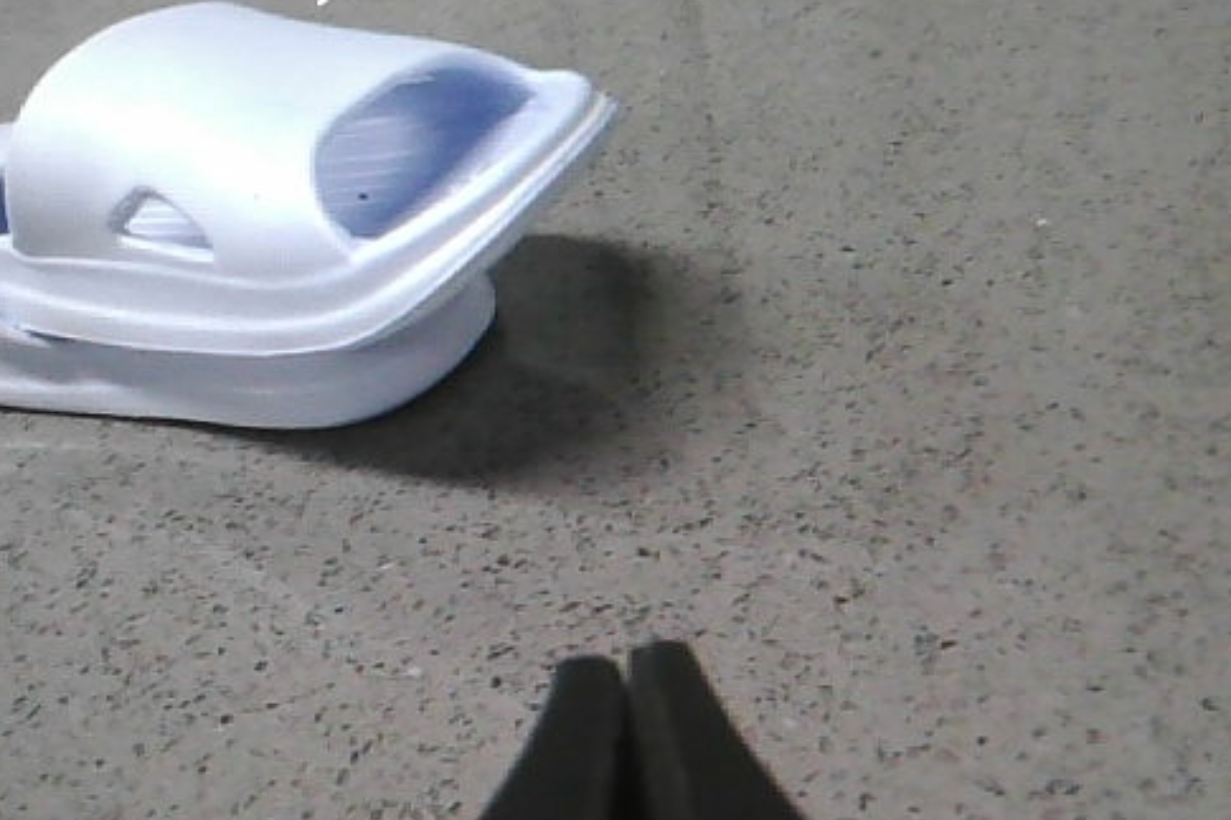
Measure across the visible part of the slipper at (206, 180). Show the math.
Physical span: about 10.3 cm
Edges: (188, 417), (221, 5)
Apparent span = sqrt((221 - 188)^2 + (417 - 5)^2) = 413 px
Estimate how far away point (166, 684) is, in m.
0.268
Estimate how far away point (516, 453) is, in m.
0.304
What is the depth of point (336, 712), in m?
0.254
